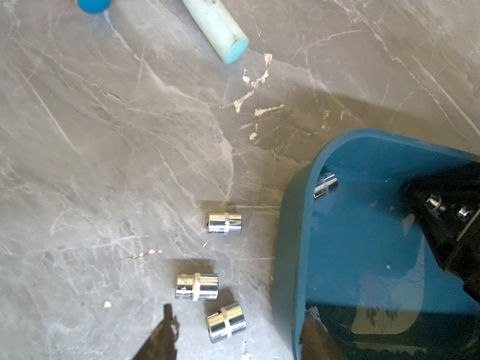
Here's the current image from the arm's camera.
lens-to-box at pixel (365, 252) distance (cm): 23
sideways offset of the box at pixel (365, 252) from fingertips (cm; use signs: + is right): +11
